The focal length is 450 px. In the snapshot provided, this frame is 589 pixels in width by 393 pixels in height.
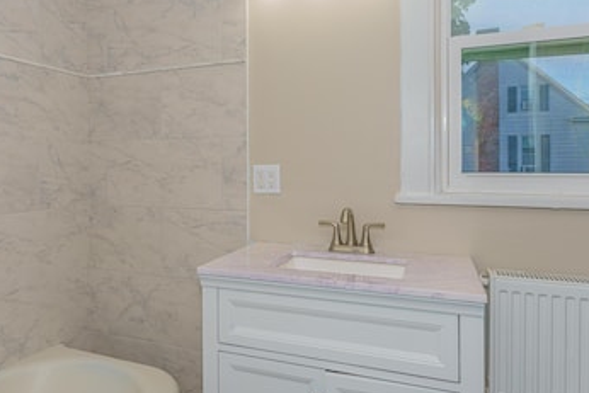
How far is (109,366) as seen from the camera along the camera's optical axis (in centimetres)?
172

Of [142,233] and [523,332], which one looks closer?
[523,332]

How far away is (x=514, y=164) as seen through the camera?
1573 mm

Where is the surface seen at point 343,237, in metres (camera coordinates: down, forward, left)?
(0.14, 1.67, -0.17)

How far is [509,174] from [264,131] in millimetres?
888

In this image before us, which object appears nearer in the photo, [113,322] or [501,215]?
[501,215]

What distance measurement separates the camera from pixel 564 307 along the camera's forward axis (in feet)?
4.65

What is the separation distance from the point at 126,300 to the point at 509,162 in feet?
5.51

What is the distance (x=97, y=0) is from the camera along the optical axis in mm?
1967

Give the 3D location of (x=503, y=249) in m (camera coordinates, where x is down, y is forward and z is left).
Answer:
(0.17, 1.57, -0.68)

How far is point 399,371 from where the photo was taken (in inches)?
48.4

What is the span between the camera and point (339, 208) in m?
1.73

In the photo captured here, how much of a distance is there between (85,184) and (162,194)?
42 cm

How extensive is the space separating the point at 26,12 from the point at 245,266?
1.38m

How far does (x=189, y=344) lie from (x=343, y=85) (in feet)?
4.15

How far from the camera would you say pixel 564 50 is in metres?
1.50

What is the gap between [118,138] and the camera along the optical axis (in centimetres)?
198

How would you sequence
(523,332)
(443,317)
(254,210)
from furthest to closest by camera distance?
(254,210) > (523,332) > (443,317)

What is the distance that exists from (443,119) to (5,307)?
5.88 feet

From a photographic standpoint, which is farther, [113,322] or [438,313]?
[113,322]

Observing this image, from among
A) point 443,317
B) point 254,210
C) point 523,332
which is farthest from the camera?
point 254,210

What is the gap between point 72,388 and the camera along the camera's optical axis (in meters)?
1.72

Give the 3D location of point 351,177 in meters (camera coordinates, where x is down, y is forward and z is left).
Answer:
(-0.08, 1.70, -0.20)
